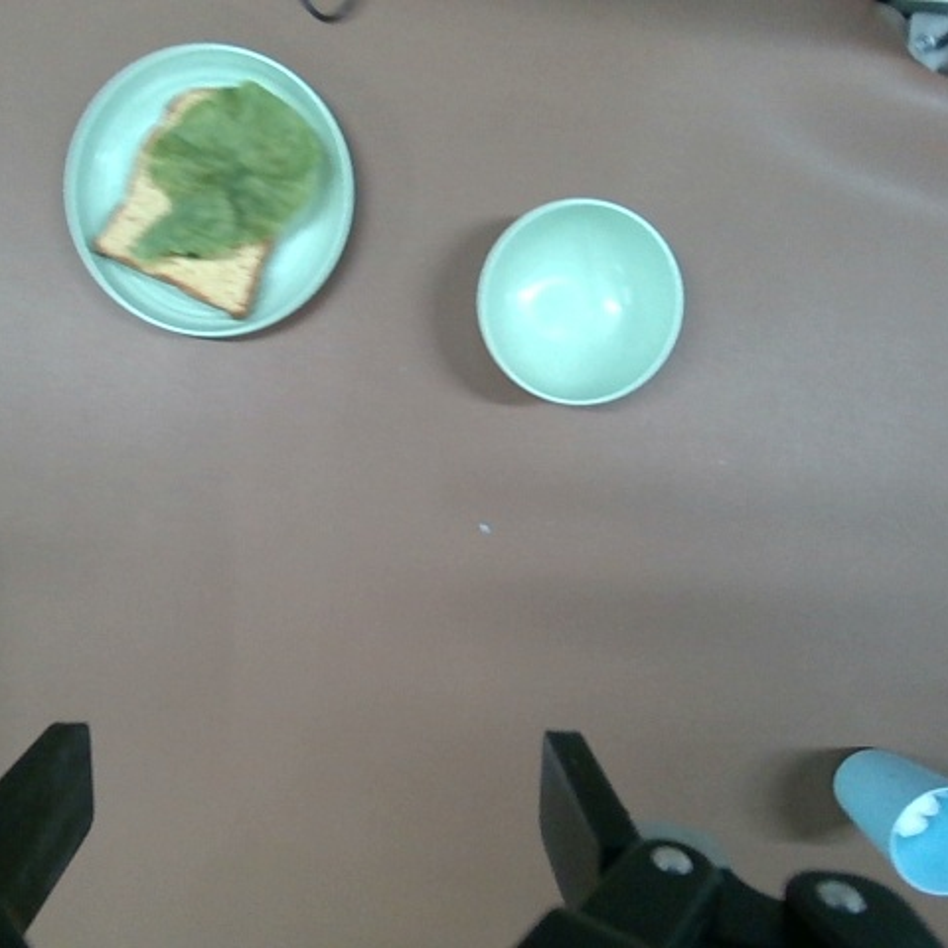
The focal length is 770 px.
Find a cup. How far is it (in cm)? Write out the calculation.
Pixel: (927, 820)
Opposite edges: (893, 865), (938, 775)
Size in the image = √((938 - 893)² + (865 - 775)²) = 101 px
True size ≈ 7.1 cm
Distance from the camera = focal length × true size / size in the image = 770 × 7.1 / 101 = 54.1 cm
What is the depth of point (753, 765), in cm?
59.3
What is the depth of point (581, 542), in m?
0.578
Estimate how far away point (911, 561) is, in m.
0.577
